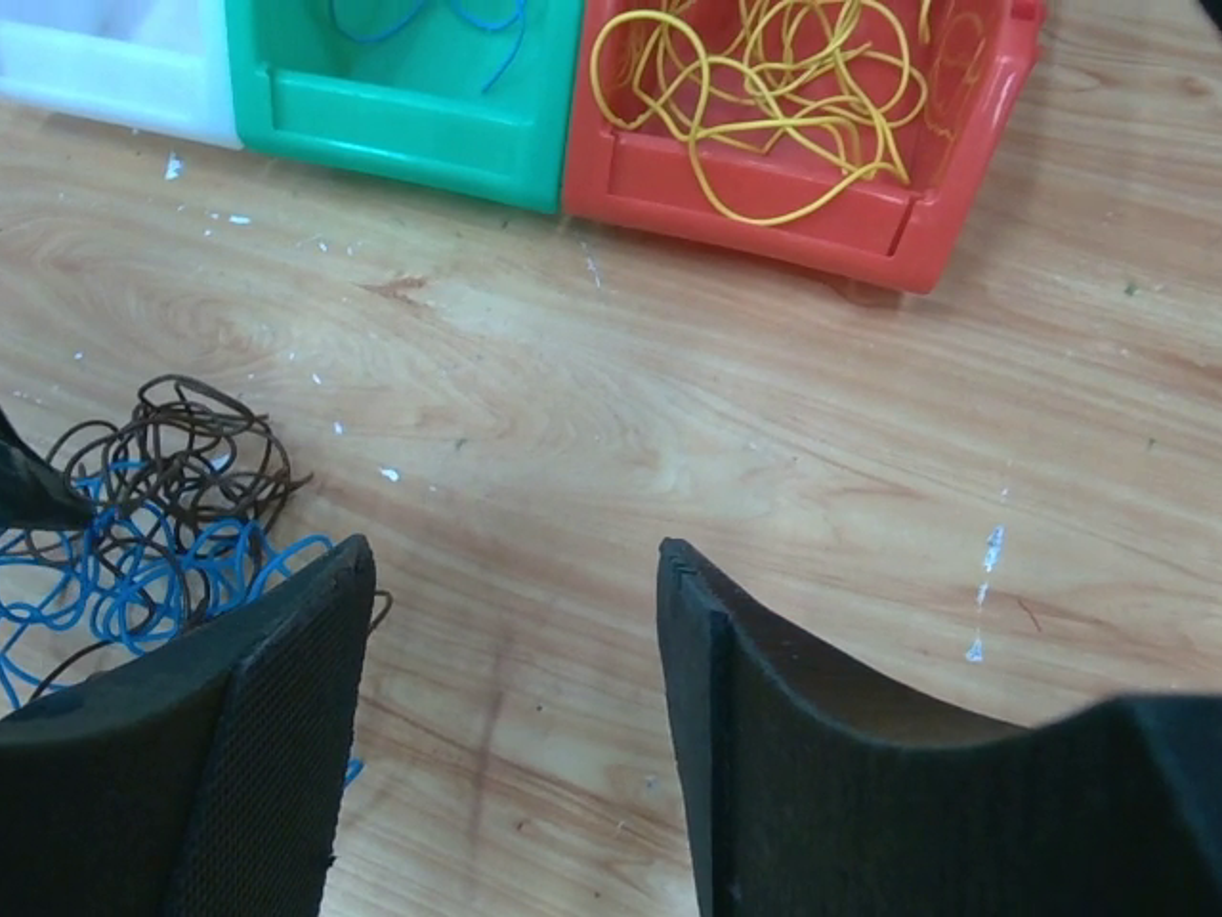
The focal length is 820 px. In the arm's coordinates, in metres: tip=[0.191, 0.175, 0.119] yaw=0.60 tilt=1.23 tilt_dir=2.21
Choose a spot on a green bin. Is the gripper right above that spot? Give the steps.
Green bin: at (396, 153)
Spot straight below the gripper: (571, 644)
Error right in the picture ≈ -0.055 m
Error up in the picture ≈ 0.159 m
Picture right, in the arm's axes = (cos(yaw), sin(yaw)) = (cos(0.60), sin(0.60)) = (0.825, 0.565)
Picture up, in the arm's axes = (-sin(yaw), cos(yaw)) = (-0.565, 0.825)
Move = error right * picture right + error up * picture up = -0.055 * (0.825, 0.565) + 0.159 * (-0.565, 0.825) = (-0.135, 0.100) m
New position = tip + move = (0.191, 0.175) + (-0.135, 0.100) = (0.056, 0.275) m
Length of the move = sqrt((-0.135)^2 + 0.100^2) = 0.168 m
Lined up (within 0.02 m)? 0.168 >= 0.02, so no
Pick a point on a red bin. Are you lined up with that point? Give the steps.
Red bin: at (741, 211)
Spot straight below the gripper: (571, 644)
Error right in the picture ≈ 0.057 m
Error up in the picture ≈ 0.124 m
Picture right, in the arm's axes = (cos(yaw), sin(yaw)) = (cos(0.60), sin(0.60)) = (0.825, 0.565)
Picture up, in the arm's axes = (-sin(yaw), cos(yaw)) = (-0.565, 0.825)
Move = error right * picture right + error up * picture up = 0.057 * (0.825, 0.565) + 0.124 * (-0.565, 0.825) = (-0.023, 0.135) m
New position = tip + move = (0.191, 0.175) + (-0.023, 0.135) = (0.168, 0.310) m
Length of the move = sqrt((-0.023)^2 + 0.135^2) = 0.137 m
Lined up (within 0.02 m)? 0.137 >= 0.02, so no
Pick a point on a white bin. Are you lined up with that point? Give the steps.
White bin: at (94, 77)
Spot straight below the gripper: (571, 644)
Error right in the picture ≈ -0.170 m
Error up in the picture ≈ 0.201 m
Picture right, in the arm's axes = (cos(yaw), sin(yaw)) = (cos(0.60), sin(0.60)) = (0.825, 0.565)
Picture up, in the arm's axes = (-sin(yaw), cos(yaw)) = (-0.565, 0.825)
Move = error right * picture right + error up * picture up = -0.170 * (0.825, 0.565) + 0.201 * (-0.565, 0.825) = (-0.254, 0.070) m
New position = tip + move = (0.191, 0.175) + (-0.254, 0.070) = (-0.063, 0.245) m
Length of the move = sqrt((-0.254)^2 + 0.070^2) = 0.263 m
Lined up (within 0.02 m)? 0.263 >= 0.02, so no
